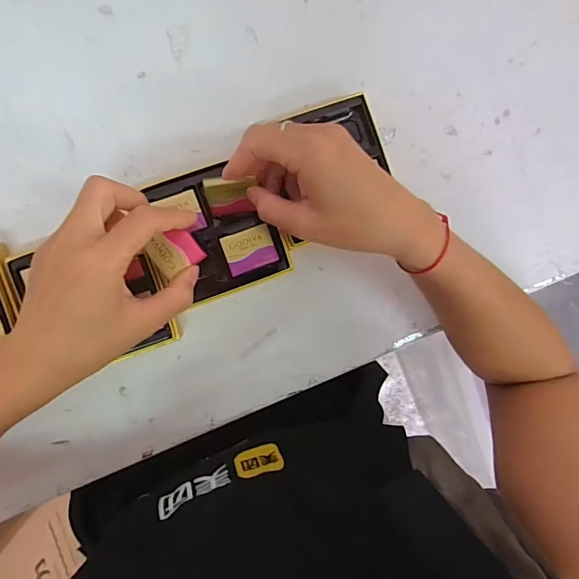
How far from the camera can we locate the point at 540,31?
1.269ft

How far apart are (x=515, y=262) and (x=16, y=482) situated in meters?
0.47

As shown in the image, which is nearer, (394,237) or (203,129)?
(394,237)

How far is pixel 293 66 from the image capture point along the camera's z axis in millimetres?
361

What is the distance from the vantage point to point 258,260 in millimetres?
338

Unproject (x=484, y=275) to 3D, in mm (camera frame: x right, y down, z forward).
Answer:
(142, -10, 318)

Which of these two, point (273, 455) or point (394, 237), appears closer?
point (394, 237)

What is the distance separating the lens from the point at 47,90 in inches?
13.25

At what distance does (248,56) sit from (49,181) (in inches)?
7.37

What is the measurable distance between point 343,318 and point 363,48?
0.748ft

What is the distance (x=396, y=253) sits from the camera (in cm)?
28.3

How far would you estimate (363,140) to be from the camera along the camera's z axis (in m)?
0.35

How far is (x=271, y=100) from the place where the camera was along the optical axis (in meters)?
0.36

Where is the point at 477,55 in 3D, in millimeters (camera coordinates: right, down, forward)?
(165, -204, 382)

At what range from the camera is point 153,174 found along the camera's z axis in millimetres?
349

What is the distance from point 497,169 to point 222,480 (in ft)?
1.12

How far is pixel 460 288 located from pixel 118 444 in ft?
0.97

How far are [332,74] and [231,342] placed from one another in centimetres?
23.9

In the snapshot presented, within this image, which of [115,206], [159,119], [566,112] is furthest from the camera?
[566,112]

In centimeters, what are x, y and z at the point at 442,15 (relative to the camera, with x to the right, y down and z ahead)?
(13.1, -23.5, 37.3)

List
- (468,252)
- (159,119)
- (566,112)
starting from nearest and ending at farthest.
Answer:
1. (468,252)
2. (159,119)
3. (566,112)

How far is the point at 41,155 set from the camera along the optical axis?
339mm
